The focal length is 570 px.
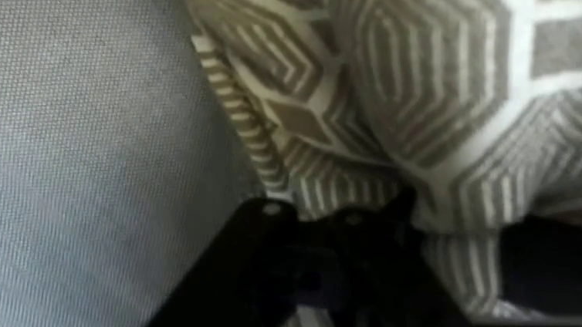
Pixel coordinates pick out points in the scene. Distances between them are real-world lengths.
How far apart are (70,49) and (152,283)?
0.10 meters

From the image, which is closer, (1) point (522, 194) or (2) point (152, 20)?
(1) point (522, 194)

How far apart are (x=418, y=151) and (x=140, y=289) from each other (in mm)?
157

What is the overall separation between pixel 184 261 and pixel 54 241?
0.05 metres

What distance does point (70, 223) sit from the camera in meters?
0.22

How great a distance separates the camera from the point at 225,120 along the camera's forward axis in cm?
21.6

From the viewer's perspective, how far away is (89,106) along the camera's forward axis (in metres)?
0.21

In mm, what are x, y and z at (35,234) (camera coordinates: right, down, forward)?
(-93, 26, 218)

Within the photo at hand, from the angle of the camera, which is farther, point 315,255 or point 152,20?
point 152,20

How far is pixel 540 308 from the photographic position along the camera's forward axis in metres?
0.12

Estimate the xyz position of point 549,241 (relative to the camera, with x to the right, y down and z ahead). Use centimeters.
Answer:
(5.5, 1.7, 11.8)

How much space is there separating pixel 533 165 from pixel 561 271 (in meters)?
0.02

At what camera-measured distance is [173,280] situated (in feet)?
0.77

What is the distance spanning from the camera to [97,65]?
20.3 cm

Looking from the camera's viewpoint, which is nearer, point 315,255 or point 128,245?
point 315,255

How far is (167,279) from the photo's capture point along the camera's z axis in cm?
23.3

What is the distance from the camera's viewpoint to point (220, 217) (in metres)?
0.23

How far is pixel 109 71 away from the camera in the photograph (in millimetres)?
205

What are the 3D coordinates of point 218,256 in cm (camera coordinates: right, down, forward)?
(-1.4, 1.8, 11.2)

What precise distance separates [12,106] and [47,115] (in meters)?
0.01

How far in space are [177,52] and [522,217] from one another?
0.442 feet
